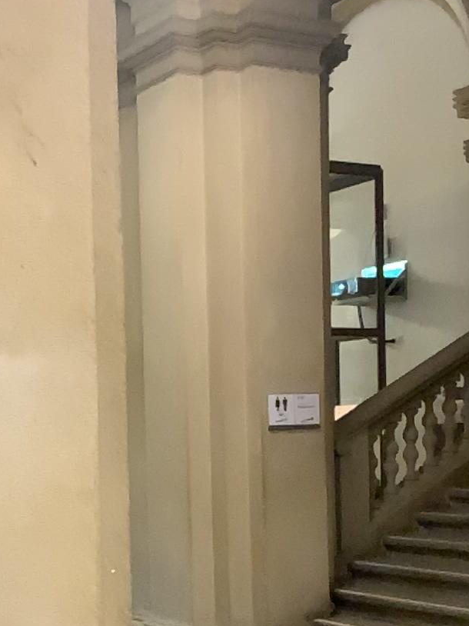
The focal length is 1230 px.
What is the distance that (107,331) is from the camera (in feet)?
9.71

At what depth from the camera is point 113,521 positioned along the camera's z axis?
2.98m

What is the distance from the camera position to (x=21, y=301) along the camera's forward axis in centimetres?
272

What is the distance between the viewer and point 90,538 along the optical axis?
2.86m

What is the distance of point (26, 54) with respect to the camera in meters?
2.80

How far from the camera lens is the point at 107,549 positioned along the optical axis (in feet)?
9.70
